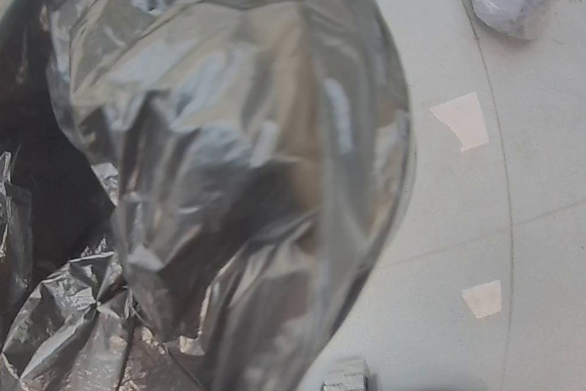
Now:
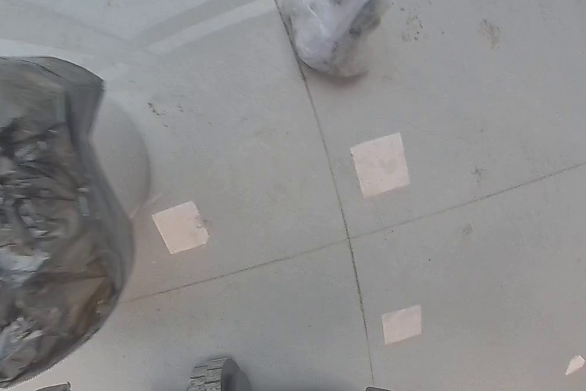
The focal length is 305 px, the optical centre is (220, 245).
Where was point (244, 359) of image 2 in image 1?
[375, 358]
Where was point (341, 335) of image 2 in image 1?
[484, 330]
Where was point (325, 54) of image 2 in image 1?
[513, 12]
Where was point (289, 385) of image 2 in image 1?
[418, 383]
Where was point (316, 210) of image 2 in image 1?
[482, 194]
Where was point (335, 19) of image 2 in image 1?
out of view
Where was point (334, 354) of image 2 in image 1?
[472, 350]
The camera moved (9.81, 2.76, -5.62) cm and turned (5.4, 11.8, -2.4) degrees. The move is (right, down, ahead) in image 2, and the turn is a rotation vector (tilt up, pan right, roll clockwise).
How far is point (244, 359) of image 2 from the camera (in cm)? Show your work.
In image 1: (375, 358)
Lens distortion: too large to triangulate
Depth by eye ~ 48.4 cm
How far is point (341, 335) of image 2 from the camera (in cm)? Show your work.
In image 1: (484, 330)
Lens distortion: too large to triangulate
Depth by eye ~ 44.1 cm
